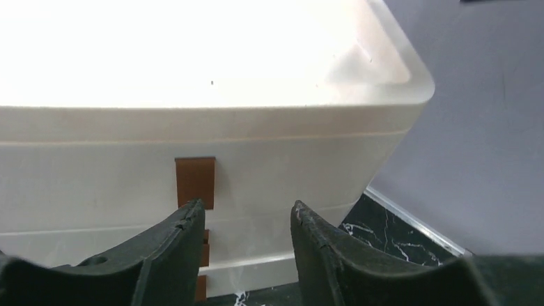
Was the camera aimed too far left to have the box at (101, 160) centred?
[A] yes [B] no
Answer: B
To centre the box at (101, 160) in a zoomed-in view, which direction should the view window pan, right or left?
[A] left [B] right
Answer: A
